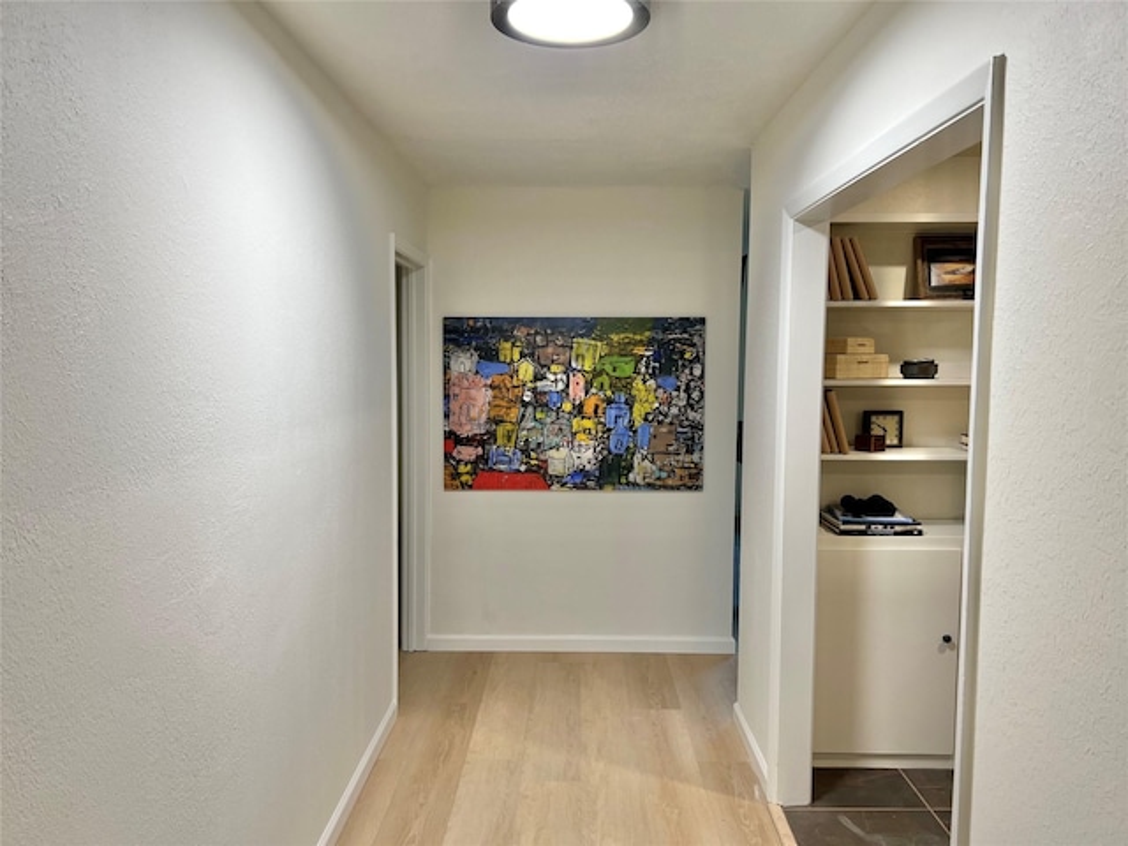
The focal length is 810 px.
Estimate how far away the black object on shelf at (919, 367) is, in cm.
312.9
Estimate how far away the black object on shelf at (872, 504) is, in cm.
316.2
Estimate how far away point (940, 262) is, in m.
3.164
